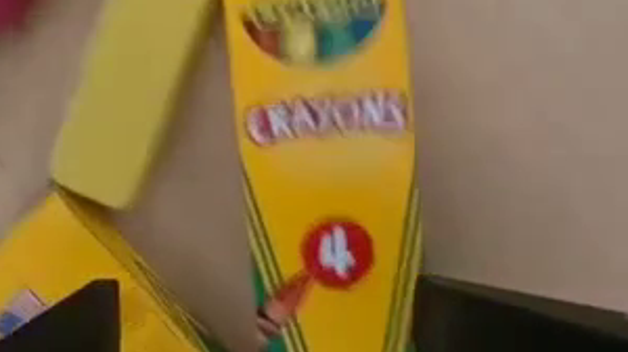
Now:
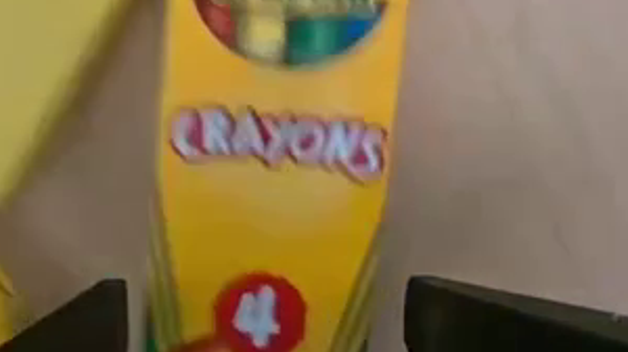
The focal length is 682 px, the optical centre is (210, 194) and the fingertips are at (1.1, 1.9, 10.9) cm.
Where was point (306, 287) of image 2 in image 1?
[368, 223]
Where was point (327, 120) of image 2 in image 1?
[358, 95]
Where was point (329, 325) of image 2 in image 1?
[392, 249]
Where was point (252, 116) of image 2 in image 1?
[302, 103]
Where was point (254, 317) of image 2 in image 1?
[333, 253]
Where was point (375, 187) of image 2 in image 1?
[406, 137]
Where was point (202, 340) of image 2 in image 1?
[296, 277]
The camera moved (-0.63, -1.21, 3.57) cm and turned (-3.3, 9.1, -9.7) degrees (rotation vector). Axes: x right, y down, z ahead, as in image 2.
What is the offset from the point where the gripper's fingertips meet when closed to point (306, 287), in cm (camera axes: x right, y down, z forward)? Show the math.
Match in image 1: (368, 223)
Lens distortion: small
With the camera's turn undone = (368, 223) rotated by (3.3, -9.1, 9.7) degrees = (254, 200)
Parallax in y = 200 − 287 = -87 px
Pixels from centre = 200 − 194 = 6 px
Depth = (focal length × move down − pixels from centre × move ahead) / parallax = (682 × (-1.21) − 6 × 3.57) / (-87) = (-825.22 − 21.42) / (-87) = -846.64 / (-87) = 9.7 cm
Right of the camera = (x − centre x) × depth / focal length = (306 − 210) × 9.7 / 682 = 1.4 cm
Down from the camera = (y − centre y) × depth / focal length = (287 − 194) × 9.7 / 682 = 1.3 cm
From the fingertips = (right, down, depth) − fingertips = (1.4, 1.3, 9.7) − (1.1, 1.9, 10.9) = (0.3, -0.6, -1.2) cm
Between the fingers? yes
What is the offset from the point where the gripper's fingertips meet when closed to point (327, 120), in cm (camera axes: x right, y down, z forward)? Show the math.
Match in image 1: (358, 95)
Lens distortion: small
With the camera's turn undone = (358, 95) rotated by (3.3, -9.1, 9.7) degrees = (266, 74)
Parallax in x = 266 − 327 = -61 px
Pixels from centre = 266 − 210 = 56 px
Depth = (focal length × move right − pixels from centre × move ahead) / parallax = (682 × (-0.63) − 56 × 3.57) / (-61) = (-429.66 − 199.92) / (-61) = -629.58 / (-61) = 10.3 cm
Right of the camera = (x − centre x) × depth / focal length = (327 − 210) × 10.3 / 682 = 1.8 cm
Down from the camera = (y − centre y) × depth / focal length = (120 − 194) × 10.3 / 682 = -1.1 cm
From the fingertips = (right, down, depth) − fingertips = (1.8, -1.1, 10.3) − (1.1, 1.9, 10.9) = (0.7, -3.0, -0.6) cm
Between the fingers? no
